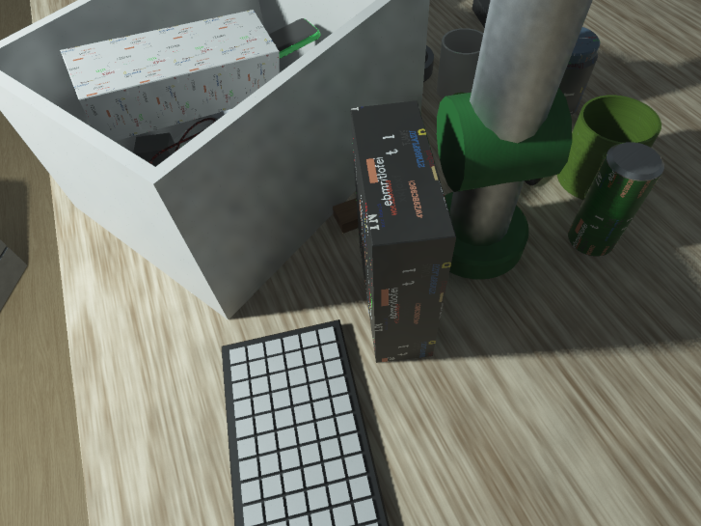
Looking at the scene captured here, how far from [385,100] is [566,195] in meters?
0.263

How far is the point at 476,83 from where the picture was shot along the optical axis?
1.325ft

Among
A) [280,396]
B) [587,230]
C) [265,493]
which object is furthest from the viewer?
[587,230]

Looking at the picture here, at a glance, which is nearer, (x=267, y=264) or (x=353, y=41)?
(x=353, y=41)

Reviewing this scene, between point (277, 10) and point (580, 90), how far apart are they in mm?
453

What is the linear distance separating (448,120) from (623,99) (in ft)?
0.932

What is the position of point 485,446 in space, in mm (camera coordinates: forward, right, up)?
(460, 127, -172)

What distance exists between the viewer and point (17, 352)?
1.579 meters

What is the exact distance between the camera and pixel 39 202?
1960 millimetres

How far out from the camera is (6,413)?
4.808 ft

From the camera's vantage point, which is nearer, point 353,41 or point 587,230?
point 353,41

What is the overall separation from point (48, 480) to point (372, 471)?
1312 mm

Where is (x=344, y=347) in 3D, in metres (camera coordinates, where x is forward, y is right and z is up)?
(0.510, -0.006, -0.089)

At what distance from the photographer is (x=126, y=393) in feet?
1.673

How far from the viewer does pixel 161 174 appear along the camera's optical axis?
1.238 ft

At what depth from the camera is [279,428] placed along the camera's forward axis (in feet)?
1.524

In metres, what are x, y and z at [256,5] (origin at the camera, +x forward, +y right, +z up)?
(0.734, -0.142, 0.390)

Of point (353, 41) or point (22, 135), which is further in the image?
point (22, 135)

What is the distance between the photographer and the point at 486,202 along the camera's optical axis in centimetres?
48.8

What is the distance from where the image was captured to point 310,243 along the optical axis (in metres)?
0.608

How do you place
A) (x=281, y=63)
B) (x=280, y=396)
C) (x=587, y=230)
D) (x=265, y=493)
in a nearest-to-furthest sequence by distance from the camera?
(x=265, y=493), (x=280, y=396), (x=587, y=230), (x=281, y=63)

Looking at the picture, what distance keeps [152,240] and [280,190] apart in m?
0.143

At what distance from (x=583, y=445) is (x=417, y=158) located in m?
0.309
